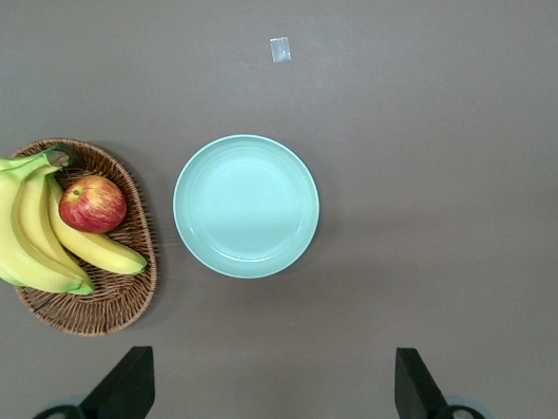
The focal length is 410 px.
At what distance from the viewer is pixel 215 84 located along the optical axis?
0.554 metres

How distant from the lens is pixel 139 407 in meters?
0.141

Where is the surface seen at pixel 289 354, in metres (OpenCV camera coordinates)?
(0.017, 0.219, 0.622)

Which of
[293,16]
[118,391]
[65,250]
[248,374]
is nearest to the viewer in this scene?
[118,391]

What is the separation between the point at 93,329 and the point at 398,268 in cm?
44.8

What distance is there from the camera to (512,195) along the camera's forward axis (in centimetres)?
55.7

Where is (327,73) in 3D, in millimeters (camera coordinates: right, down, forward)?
(65, -183, 542)

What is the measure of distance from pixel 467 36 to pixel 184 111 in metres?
0.393

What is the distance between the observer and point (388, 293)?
594 mm

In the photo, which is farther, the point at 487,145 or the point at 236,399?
the point at 236,399

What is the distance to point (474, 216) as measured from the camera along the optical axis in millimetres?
566

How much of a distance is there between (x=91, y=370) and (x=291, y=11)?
60.5 centimetres

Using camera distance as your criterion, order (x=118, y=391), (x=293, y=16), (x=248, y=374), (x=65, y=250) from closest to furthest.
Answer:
(x=118, y=391), (x=293, y=16), (x=65, y=250), (x=248, y=374)

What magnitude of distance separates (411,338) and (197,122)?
442 mm

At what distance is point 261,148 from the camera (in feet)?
1.833

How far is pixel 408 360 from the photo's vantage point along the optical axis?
0.135 metres

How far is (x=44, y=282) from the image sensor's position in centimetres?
51.3

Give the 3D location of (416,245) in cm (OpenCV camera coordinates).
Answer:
(19.7, 5.1, 57.8)

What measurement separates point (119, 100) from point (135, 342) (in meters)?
0.356

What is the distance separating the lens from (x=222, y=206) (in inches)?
22.86

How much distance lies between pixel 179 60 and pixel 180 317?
1.203ft

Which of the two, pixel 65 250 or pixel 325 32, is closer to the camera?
pixel 325 32

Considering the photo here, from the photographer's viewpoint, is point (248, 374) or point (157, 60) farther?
point (248, 374)
